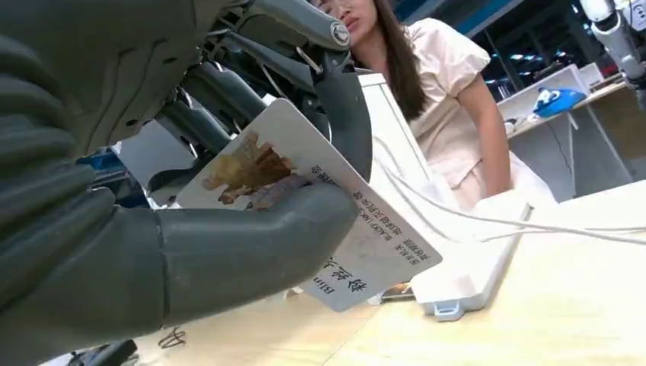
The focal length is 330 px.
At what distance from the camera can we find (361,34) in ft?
2.161

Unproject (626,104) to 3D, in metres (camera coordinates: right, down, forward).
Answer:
(1.536, -0.416, 1.661)

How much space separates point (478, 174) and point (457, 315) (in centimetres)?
53.0

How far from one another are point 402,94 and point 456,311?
1.867ft

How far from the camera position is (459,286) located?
0.736 ft

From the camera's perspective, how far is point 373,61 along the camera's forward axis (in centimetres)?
68.7

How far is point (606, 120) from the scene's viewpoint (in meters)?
1.730

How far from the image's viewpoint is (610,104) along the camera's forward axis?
169.3cm

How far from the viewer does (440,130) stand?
2.408 feet

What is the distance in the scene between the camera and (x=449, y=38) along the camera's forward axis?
0.672 metres

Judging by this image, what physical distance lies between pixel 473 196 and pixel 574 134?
160.1 centimetres

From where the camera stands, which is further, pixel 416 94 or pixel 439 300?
pixel 416 94

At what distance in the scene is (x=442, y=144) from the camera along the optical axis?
73.3cm

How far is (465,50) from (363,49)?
0.674 feet

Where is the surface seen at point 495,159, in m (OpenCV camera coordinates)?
(0.338, -0.051, 0.656)
